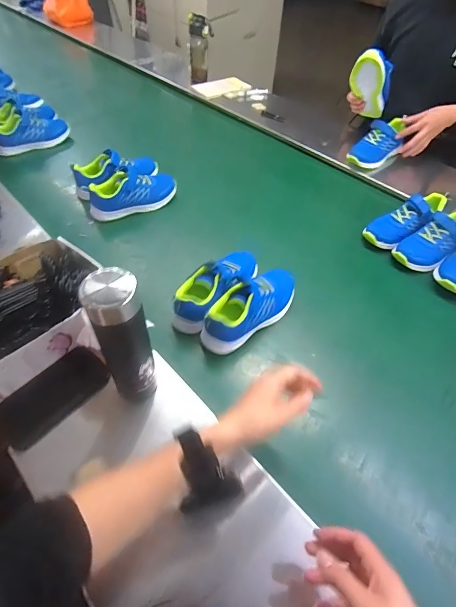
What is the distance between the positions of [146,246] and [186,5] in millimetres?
1988

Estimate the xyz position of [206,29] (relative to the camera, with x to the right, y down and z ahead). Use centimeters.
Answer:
(-7.3, -94.7, 118.2)

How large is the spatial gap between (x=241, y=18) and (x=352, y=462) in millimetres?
2378

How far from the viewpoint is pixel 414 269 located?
73.7 centimetres

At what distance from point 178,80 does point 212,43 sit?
29.6 centimetres

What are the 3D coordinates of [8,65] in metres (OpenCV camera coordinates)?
(-0.871, -0.946, 1.362)

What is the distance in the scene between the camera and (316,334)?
0.642 metres

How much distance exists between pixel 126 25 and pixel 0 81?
1385 mm

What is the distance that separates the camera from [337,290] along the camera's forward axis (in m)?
0.728

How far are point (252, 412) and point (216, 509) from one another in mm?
220

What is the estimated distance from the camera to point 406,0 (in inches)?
36.93

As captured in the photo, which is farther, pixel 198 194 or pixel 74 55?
pixel 74 55

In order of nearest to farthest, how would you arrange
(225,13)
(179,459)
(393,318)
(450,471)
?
(179,459) → (450,471) → (393,318) → (225,13)

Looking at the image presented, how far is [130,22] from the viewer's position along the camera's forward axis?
2.151 meters

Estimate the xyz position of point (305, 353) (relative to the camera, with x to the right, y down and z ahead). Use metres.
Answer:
(0.138, 0.089, 0.609)

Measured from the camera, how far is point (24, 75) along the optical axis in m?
1.362

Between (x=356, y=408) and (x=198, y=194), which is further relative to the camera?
(x=198, y=194)

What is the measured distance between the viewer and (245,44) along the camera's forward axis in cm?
208.0

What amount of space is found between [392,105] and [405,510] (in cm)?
103.5

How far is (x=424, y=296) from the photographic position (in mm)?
708

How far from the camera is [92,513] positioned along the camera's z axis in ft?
1.024

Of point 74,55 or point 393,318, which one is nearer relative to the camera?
point 393,318

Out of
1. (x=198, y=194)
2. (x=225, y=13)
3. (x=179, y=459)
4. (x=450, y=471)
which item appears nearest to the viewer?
(x=179, y=459)
